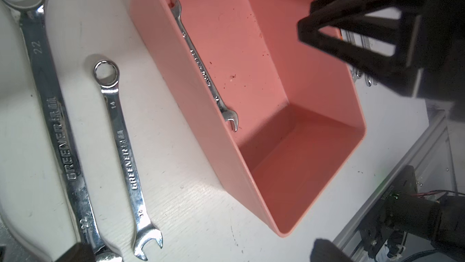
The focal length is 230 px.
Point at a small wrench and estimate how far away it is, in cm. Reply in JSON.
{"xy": [147, 233], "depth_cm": 21.9}
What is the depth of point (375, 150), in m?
0.418
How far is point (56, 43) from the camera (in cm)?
18.3
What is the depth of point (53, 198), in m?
0.186
